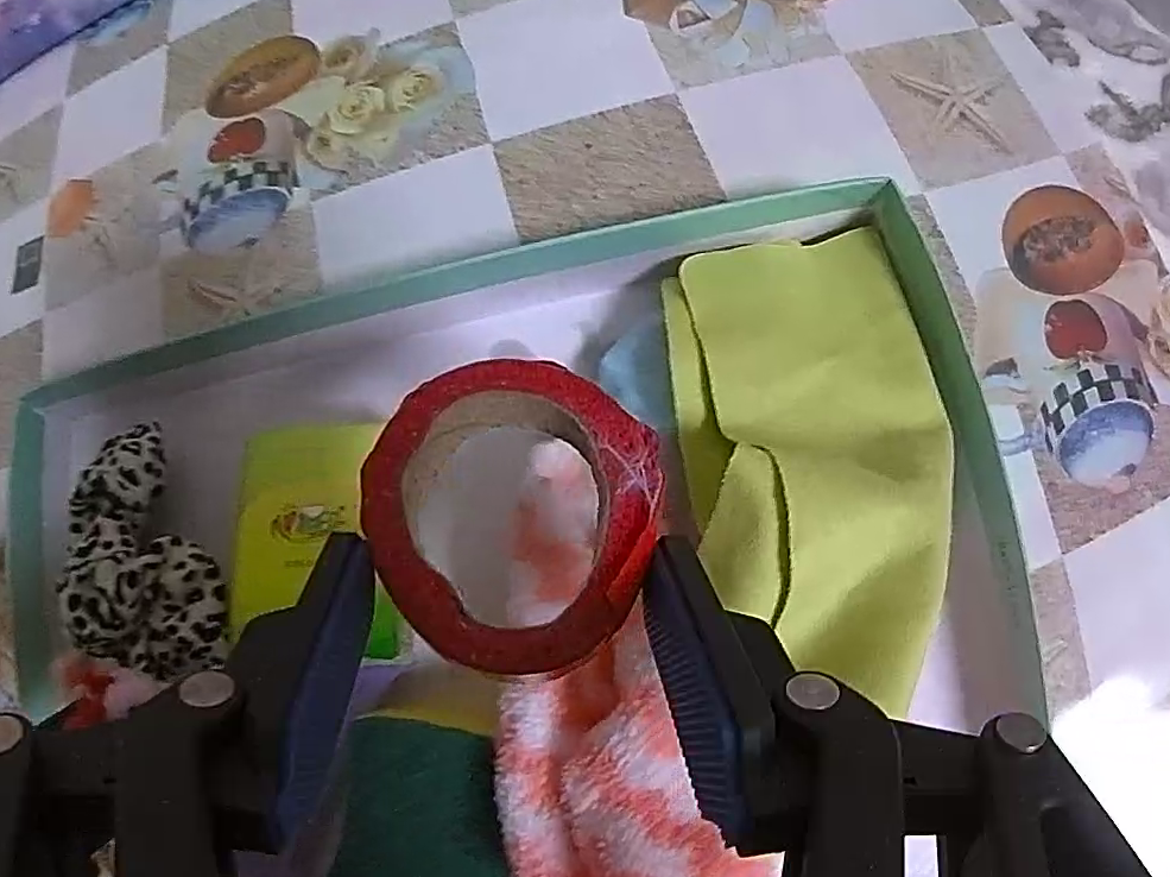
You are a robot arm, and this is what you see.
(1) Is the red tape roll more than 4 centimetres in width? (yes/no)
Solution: yes
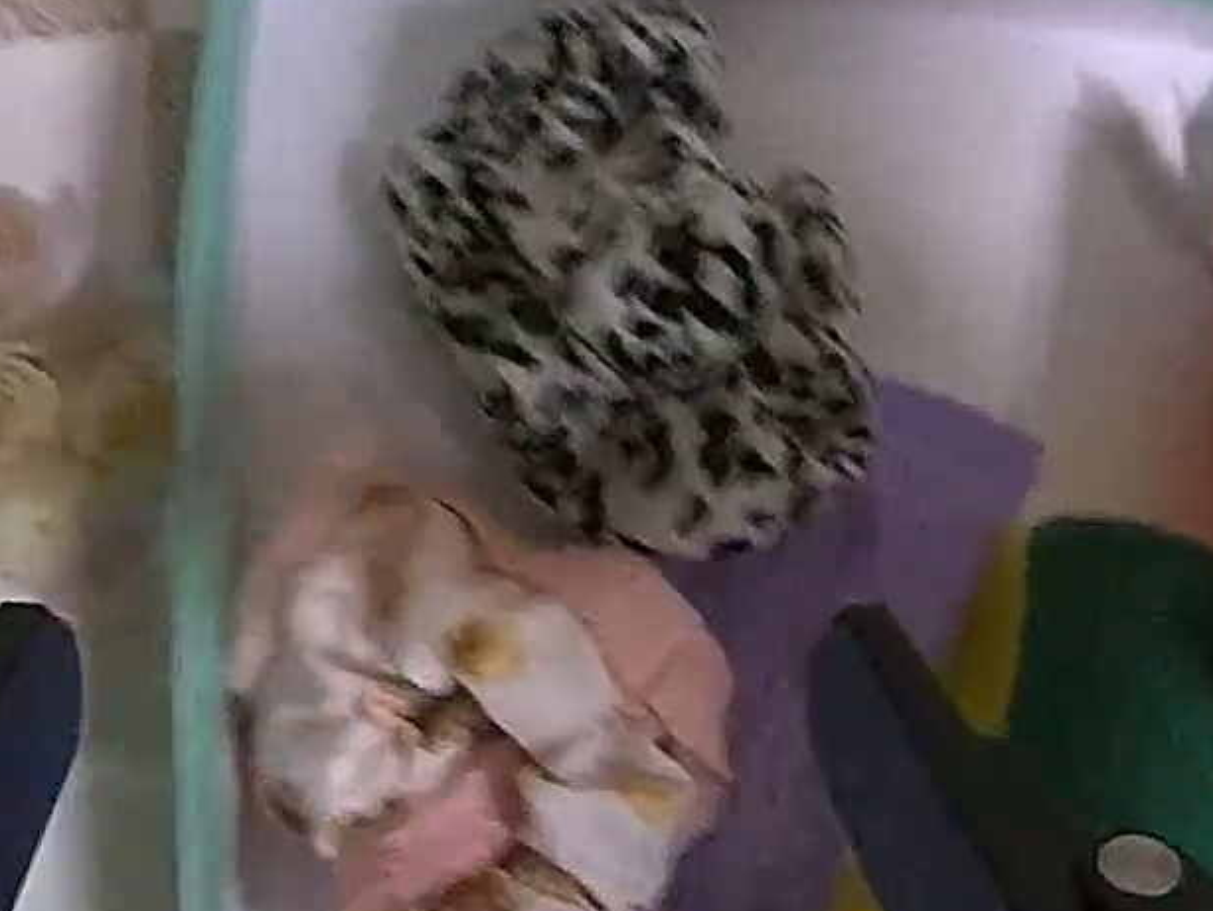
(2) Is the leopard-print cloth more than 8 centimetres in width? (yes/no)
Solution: no
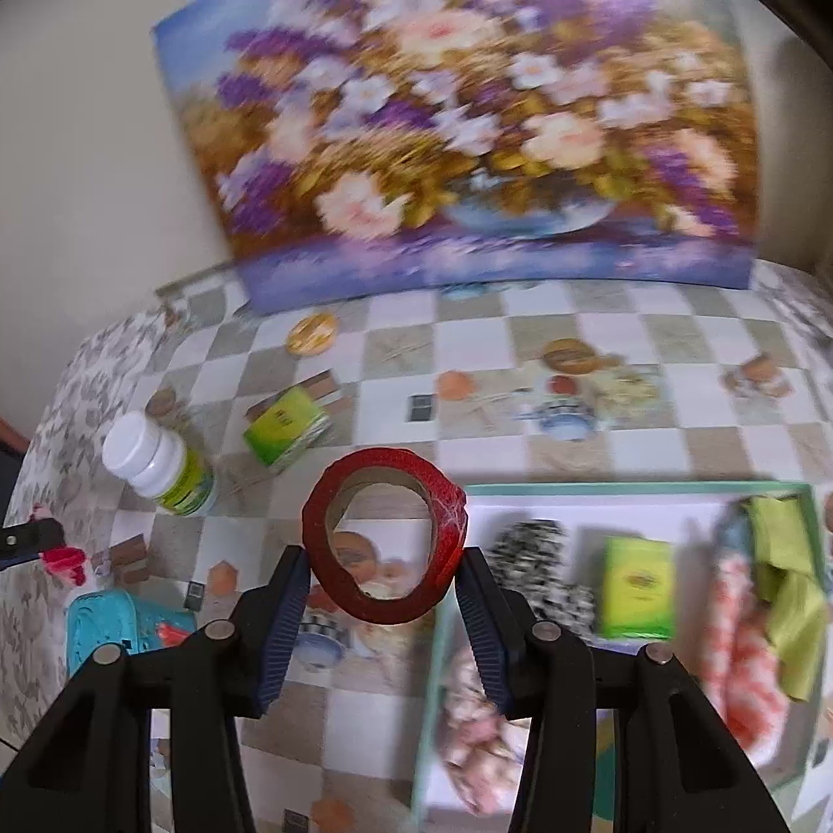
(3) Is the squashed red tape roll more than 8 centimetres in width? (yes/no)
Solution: no
